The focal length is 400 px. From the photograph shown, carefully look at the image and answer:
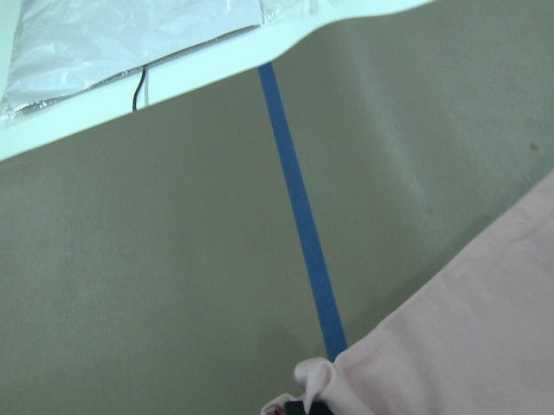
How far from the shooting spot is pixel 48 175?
291mm

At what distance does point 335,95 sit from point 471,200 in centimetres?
10.2

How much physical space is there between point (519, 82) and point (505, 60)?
18 millimetres

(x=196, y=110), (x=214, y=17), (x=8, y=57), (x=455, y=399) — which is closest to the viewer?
(x=455, y=399)

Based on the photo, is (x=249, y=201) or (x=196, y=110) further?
(x=196, y=110)

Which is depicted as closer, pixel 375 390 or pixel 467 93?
pixel 375 390

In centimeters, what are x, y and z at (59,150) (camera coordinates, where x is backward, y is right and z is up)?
(-29.9, -16.2, 4.5)

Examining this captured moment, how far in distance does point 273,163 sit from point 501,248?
0.13 meters

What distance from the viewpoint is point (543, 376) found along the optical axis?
161mm

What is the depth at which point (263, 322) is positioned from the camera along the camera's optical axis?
20.4cm

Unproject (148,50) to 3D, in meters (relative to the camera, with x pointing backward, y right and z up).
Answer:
(-0.476, -0.153, 0.189)

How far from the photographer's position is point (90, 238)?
25.7cm

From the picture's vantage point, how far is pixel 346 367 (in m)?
0.18

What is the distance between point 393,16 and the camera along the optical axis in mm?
260

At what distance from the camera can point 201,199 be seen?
0.24m

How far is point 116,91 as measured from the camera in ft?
1.52

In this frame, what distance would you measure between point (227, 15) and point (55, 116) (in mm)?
234

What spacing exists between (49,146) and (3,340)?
0.461ft

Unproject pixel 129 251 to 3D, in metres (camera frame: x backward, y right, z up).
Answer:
(-0.245, -0.090, -0.025)

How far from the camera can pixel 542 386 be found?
0.525 ft

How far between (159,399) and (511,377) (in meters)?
0.16

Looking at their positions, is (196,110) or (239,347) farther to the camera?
(196,110)

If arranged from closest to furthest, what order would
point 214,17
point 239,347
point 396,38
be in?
point 239,347 → point 396,38 → point 214,17
